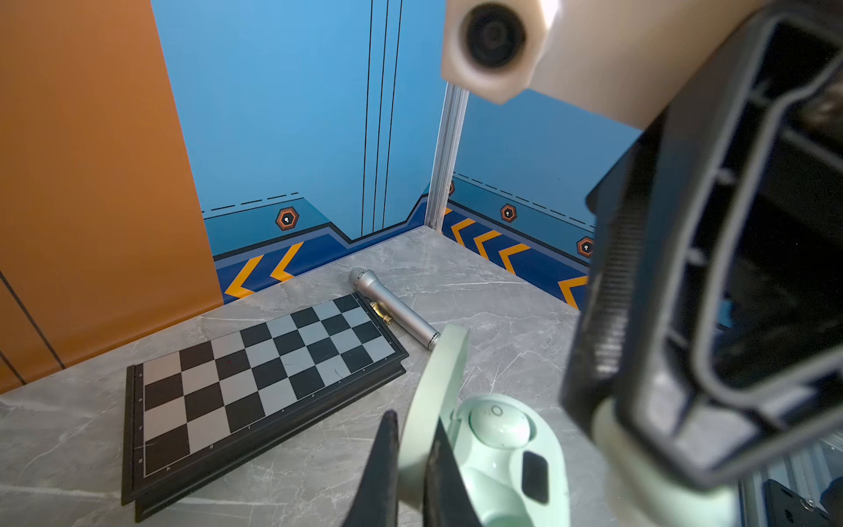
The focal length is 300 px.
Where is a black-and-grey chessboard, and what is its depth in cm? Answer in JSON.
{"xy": [217, 399], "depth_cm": 34.6}
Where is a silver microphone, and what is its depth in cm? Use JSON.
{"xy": [364, 280], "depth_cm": 55.9}
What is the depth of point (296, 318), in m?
0.462
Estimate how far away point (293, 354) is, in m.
0.410
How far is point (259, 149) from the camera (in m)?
0.481
